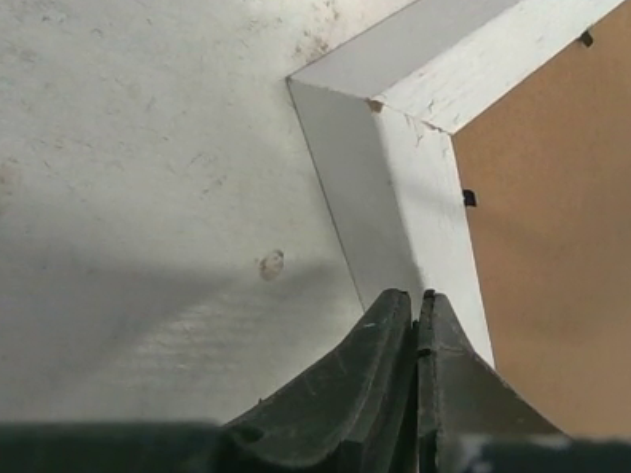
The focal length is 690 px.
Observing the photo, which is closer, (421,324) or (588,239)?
(421,324)

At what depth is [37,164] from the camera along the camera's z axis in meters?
0.117

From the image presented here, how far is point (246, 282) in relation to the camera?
151 millimetres

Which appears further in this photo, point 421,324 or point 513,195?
point 513,195

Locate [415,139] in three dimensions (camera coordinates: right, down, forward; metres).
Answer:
(0.020, -0.019, 0.135)

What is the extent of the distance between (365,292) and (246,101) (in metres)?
0.059

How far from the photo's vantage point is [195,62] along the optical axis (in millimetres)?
128

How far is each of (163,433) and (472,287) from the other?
0.446 ft

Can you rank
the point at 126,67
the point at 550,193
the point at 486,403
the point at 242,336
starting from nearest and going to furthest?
the point at 486,403
the point at 126,67
the point at 242,336
the point at 550,193

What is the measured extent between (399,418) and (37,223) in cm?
6.6

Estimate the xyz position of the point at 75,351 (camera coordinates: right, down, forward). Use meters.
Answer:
(-0.041, 0.020, 0.131)

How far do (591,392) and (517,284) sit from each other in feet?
0.301

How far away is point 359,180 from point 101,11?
5.7cm

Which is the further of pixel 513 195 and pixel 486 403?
pixel 513 195

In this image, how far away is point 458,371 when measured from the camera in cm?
9.5

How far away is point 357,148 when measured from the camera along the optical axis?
0.138m

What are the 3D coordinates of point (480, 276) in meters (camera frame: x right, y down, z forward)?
(0.043, 0.010, 0.175)

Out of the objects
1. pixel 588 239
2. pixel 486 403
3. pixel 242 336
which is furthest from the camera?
pixel 588 239

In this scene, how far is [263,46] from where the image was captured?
5.37 inches

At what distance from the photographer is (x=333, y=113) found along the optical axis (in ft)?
0.449

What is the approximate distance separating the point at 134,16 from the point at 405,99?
49 mm

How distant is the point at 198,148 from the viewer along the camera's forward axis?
0.134 meters

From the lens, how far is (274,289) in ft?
0.516
